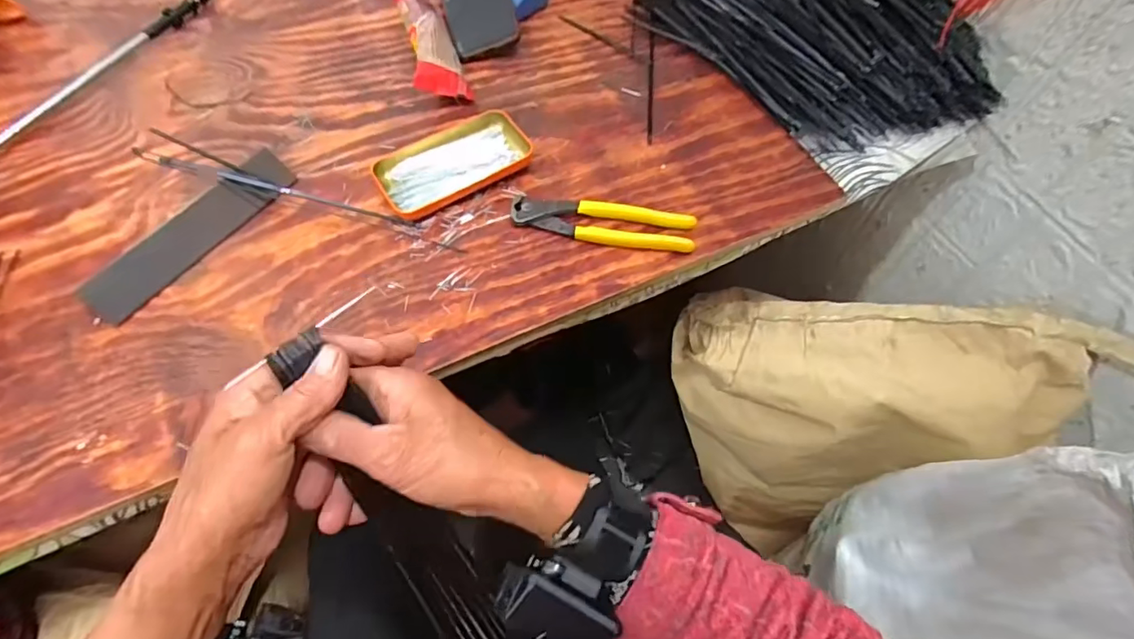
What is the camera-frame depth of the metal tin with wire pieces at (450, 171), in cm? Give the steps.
Edge pixels: (383, 197), (521, 129)
Physical size parallel to the image plane ≈ 14.8 cm
Size in the image = √((521 - 383)² + (197 - 129)²) = 154 px
Focal length ≈ 540 px
Distance = focal length · physical size / size in the image = 540 · 14.8 / 154 = 51.9 cm
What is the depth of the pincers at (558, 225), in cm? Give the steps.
Edge pixels: (510, 217), (692, 240)
Physical size parallel to the image plane ≈ 16.5 cm
Size in the image = √((692 - 510)² + (240 - 217)²) = 183 px
Distance = focal length · physical size / size in the image = 540 · 16.5 / 183 = 48.7 cm
